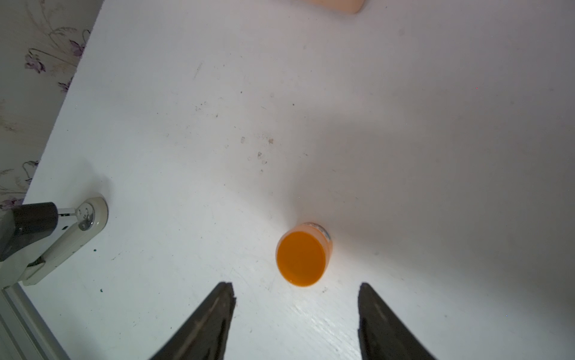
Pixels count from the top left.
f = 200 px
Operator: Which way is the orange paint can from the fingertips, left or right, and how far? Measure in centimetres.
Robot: right 0.8
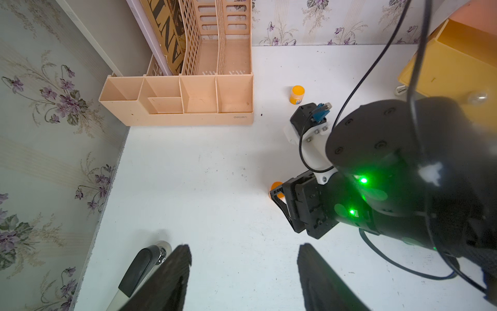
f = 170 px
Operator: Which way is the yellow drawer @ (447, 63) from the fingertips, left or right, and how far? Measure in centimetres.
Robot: right 34.4
